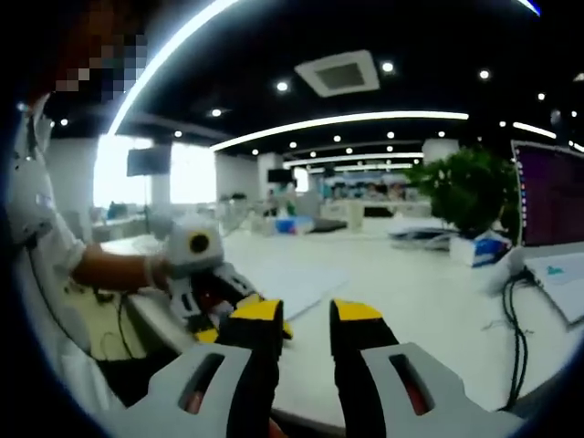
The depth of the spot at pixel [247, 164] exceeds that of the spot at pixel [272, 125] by 1.73m.
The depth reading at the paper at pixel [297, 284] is 0.33m.
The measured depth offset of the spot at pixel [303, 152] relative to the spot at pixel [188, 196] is 1.39m.
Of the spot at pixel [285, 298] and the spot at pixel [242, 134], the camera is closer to the spot at pixel [285, 298].
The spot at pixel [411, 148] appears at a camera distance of 4.98m.
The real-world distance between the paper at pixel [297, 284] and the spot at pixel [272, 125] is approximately 4.84m.
